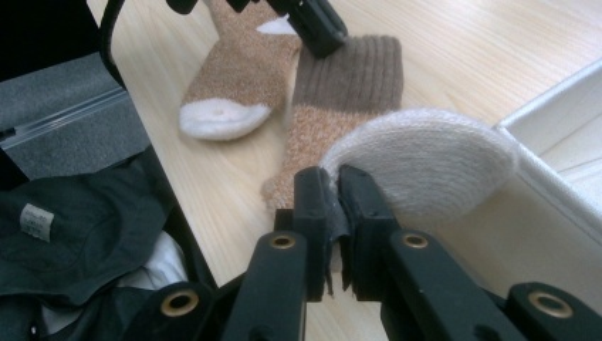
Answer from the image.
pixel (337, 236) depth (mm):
81
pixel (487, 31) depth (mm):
353
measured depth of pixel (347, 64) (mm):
231
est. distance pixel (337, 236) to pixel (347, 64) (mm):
180
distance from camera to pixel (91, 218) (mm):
311
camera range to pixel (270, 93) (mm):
289
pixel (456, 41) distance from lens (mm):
345
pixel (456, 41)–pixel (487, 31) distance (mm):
44
